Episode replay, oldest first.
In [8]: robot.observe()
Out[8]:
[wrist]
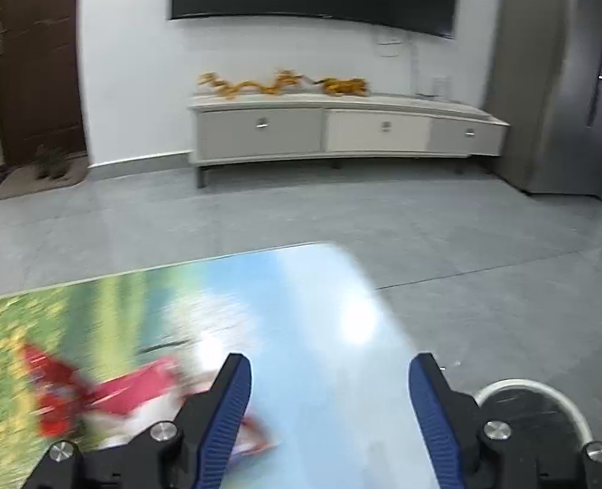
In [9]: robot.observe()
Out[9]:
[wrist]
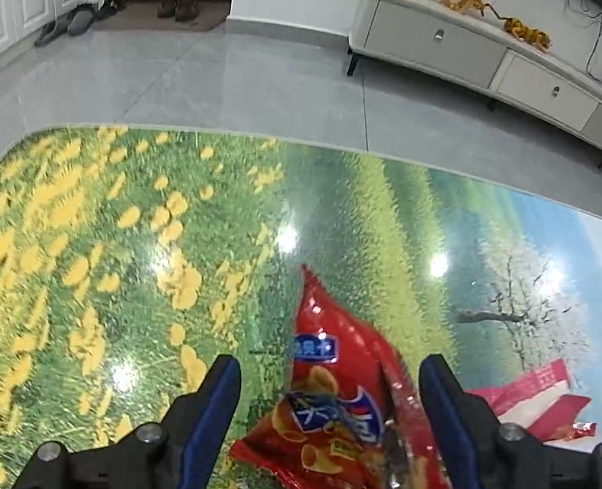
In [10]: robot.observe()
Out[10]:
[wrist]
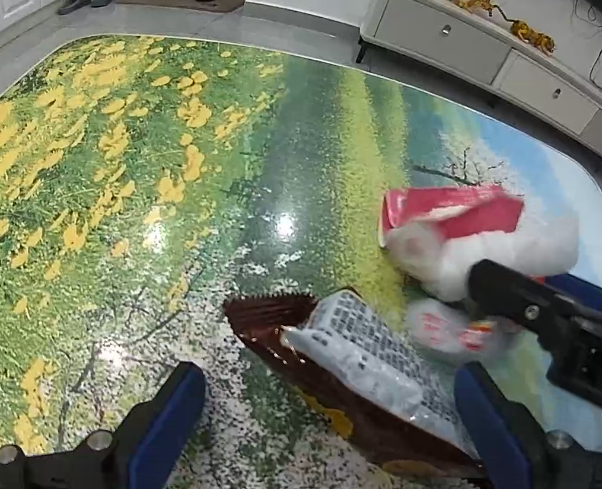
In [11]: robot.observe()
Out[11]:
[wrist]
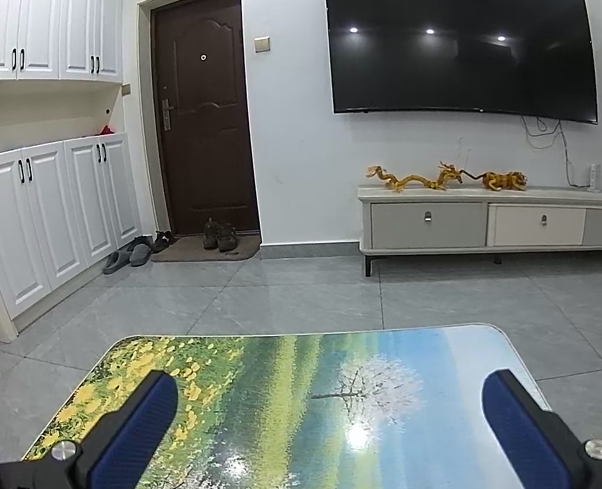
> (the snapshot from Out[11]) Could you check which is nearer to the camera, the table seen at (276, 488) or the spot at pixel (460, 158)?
Should be the table seen at (276, 488).
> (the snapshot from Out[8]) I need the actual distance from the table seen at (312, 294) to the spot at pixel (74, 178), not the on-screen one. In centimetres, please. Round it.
Estimated: 201 centimetres.
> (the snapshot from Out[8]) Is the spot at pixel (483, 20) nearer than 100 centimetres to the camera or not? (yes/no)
no
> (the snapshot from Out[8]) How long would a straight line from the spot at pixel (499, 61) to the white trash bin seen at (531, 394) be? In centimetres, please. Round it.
Just about 220 centimetres.
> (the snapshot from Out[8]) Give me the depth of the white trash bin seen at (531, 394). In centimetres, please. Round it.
Somewhere near 50 centimetres.
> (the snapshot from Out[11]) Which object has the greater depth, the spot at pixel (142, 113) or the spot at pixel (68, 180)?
The spot at pixel (142, 113) is farther.
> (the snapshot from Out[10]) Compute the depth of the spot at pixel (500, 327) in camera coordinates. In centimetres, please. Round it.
It's about 13 centimetres away.
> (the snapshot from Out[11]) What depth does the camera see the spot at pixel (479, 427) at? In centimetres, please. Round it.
29 centimetres from the camera.
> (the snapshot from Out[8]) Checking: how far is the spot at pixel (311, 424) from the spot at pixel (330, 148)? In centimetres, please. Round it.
I get 164 centimetres.
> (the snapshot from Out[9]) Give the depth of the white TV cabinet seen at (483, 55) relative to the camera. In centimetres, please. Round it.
Looks like 126 centimetres.
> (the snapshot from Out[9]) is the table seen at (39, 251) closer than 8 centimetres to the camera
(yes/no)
no
